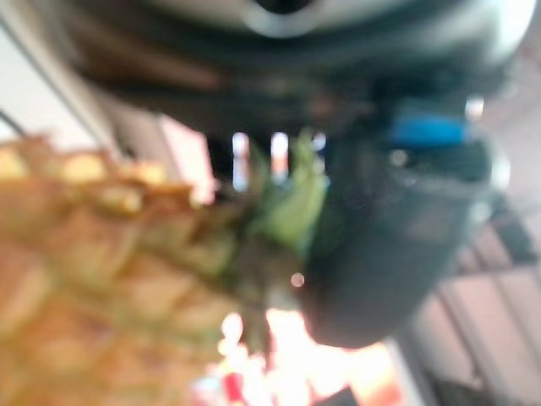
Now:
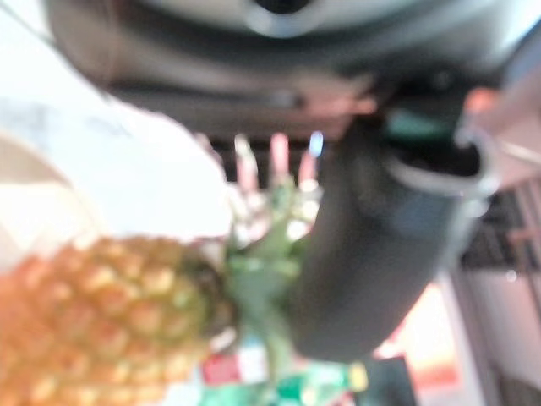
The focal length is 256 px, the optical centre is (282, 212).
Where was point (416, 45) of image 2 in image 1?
on the gripper
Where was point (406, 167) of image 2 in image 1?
on the gripper
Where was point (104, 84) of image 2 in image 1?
on the gripper
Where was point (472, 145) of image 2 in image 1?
on the gripper
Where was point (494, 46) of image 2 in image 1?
on the gripper
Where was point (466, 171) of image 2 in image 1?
on the gripper
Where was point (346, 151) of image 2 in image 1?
on the gripper
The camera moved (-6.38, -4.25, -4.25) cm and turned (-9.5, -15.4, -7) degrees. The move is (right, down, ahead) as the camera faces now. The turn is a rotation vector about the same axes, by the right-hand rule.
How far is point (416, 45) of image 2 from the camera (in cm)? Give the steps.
Same point in image 1: it moves with the camera, so can't triangulate
Depth by eye ≈ 4.4 cm
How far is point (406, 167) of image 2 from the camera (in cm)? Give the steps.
Same point in image 1: it moves with the camera, so can't triangulate
Depth by eye ≈ 4.7 cm
